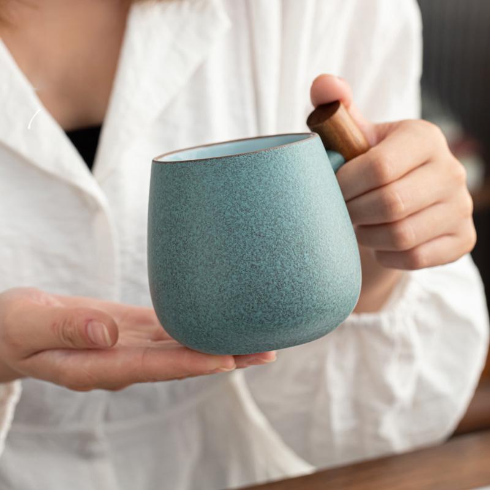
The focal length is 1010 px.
**Question:** Set the gripper width for the wooden handle at pixel (338, 130): how wide is it in m?
**Answer:** 0.020 m or so.

**Question:** Is the teal mug at pixel (250, 245) small enough across to fit a 0.04 m opening? Answer yes or no.
**Answer:** No.

**Question:** Give me the longest visible dimension of the mug rim at pixel (234, 155). (in m)
**Answer:** Best guess, 0.078 m.

